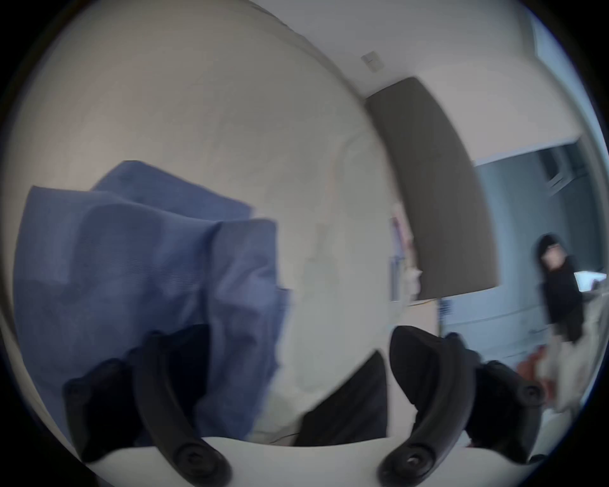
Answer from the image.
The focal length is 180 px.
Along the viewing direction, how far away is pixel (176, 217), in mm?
Pixel (176, 217) sits about 109 mm away.

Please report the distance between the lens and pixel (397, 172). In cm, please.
About 92 cm from the camera.

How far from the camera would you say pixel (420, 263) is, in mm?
Its depth is about 816 mm.

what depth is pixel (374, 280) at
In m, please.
Approximately 0.41 m.

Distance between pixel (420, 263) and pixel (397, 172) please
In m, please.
My estimate is 0.54 m.

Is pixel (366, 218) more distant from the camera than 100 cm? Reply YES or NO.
NO

